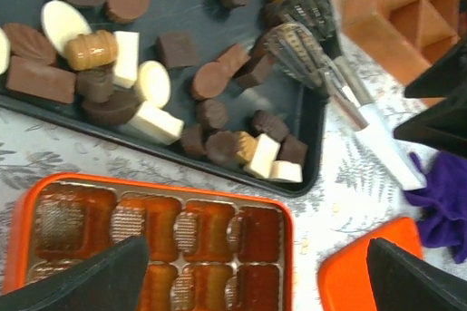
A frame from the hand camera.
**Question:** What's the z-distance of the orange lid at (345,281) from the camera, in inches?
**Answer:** 16.0 inches

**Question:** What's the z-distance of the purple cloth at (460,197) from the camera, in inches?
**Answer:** 21.4 inches

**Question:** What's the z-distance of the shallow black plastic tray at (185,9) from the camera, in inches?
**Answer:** 13.0 inches

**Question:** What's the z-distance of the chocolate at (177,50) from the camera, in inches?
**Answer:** 11.9 inches

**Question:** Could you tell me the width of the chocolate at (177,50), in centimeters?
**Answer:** 3.0 centimeters

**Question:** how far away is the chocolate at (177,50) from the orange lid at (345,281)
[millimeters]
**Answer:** 274 millimeters

